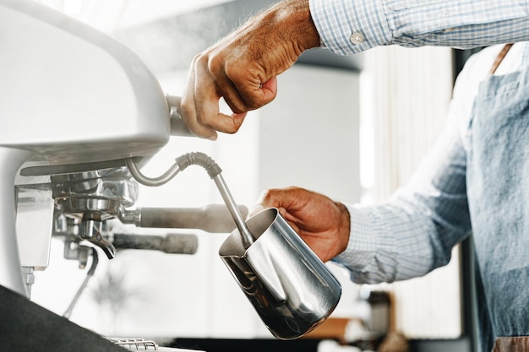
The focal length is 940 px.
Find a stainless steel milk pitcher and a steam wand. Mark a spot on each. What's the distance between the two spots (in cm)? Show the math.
Stainless steel milk pitcher: pixel (281, 275), depth: about 83.4 cm
Steam wand: pixel (213, 176), depth: about 83.2 cm
Offset in the image plane: about 10.7 cm
Depth offset = 83.4 - 83.2 = 0.2 cm
Straight-line distance = sqrt(offset in the image plane^2 + depth offset^2) = sqrt(10.7^2 + 0.2^2) = 10.7 cm
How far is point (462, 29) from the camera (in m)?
0.925
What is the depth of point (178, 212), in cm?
95.8
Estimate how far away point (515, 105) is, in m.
1.230
